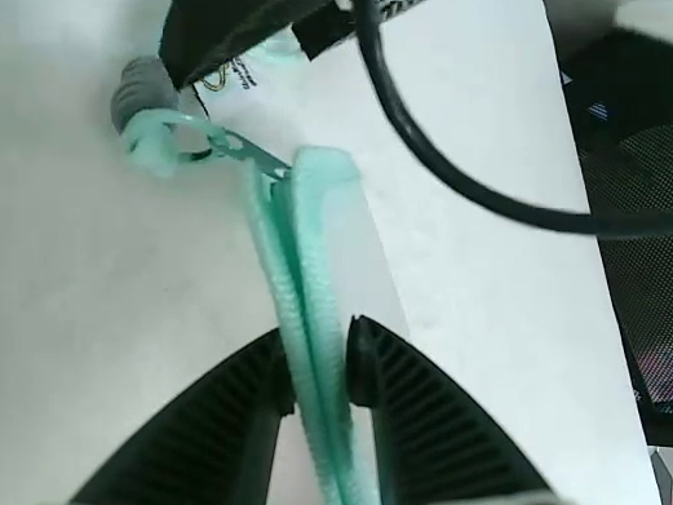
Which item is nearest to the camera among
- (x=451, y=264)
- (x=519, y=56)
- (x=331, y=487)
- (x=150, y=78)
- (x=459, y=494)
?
(x=459, y=494)

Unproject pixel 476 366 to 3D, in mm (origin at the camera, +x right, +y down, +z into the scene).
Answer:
(71, 58, 294)

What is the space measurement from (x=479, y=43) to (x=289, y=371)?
0.302 m

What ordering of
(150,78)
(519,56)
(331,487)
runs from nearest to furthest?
(331,487) → (150,78) → (519,56)

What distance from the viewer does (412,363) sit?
0.117 metres

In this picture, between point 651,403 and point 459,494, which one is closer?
point 459,494

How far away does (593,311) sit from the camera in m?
0.410

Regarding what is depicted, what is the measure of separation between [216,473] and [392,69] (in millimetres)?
241

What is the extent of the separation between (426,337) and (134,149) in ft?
0.511

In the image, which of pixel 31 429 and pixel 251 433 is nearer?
pixel 251 433

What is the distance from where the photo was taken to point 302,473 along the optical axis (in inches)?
8.01

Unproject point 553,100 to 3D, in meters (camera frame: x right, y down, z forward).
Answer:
(0.161, -0.113, 0.431)

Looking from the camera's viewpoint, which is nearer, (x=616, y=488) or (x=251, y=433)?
(x=251, y=433)

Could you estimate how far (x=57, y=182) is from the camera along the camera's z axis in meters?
0.166

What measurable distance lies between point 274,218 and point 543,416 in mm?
255

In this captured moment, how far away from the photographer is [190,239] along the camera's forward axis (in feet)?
0.627

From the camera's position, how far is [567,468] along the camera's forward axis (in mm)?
340

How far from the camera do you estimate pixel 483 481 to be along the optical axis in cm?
8.5

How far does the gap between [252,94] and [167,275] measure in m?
0.080

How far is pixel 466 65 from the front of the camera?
34.7cm

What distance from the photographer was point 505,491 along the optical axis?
82 millimetres

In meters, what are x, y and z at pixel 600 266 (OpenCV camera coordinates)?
(0.199, 0.011, 0.433)

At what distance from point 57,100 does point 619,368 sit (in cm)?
40.4
